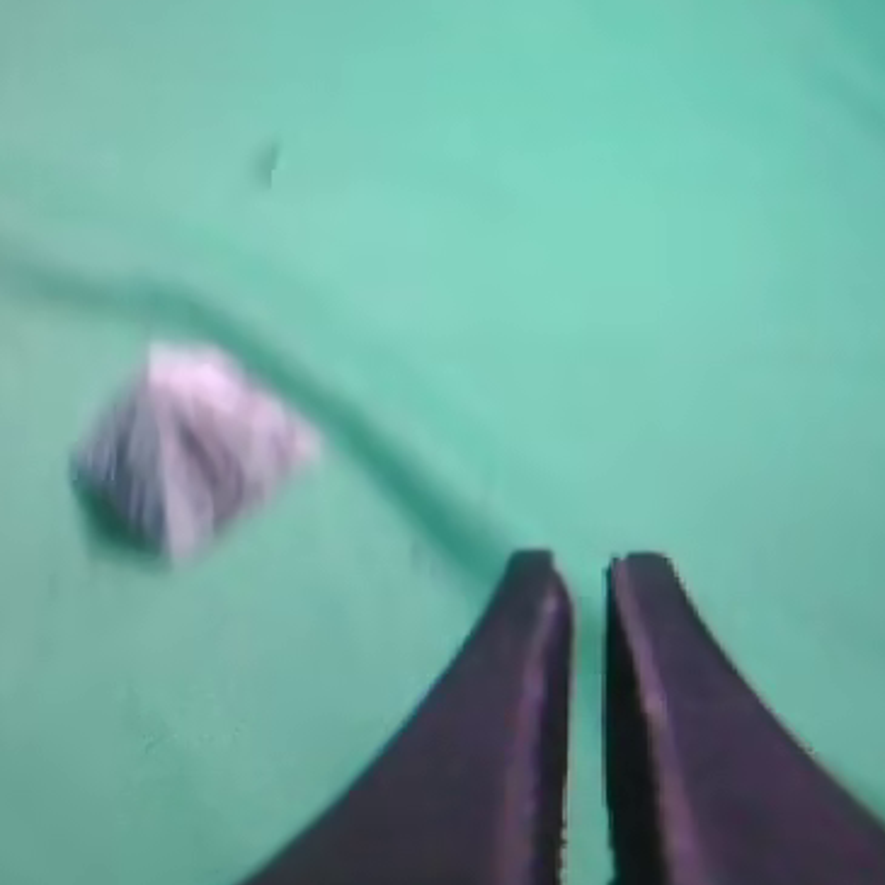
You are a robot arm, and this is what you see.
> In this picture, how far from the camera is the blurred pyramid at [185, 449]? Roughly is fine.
The depth is 37 cm.
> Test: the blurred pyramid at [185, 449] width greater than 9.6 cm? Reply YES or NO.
NO
